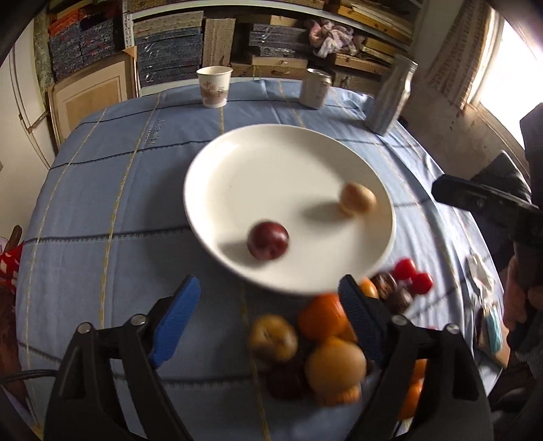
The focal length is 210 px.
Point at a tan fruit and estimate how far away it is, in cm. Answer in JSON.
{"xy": [356, 198], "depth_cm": 22.9}
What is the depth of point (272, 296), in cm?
19.7
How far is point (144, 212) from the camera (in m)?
0.228
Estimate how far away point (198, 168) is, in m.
0.233
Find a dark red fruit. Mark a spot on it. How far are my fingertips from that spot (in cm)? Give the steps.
Where the fingertips would meet: pixel (268, 278), depth: about 13.1 cm
Dark red fruit: pixel (268, 241), depth: about 18.1 cm
Ahead = object depth - fingertip depth = 18.1 - 13.1 = 5.0 cm
Right of the fingertips: about 0.0 cm
Down from the fingertips: about -2.0 cm
Distance = sqrt(ahead^2 + right^2 + down^2) = sqrt(5.0^2 + 0.0^2 + (-2.0)^2) = 5.4 cm
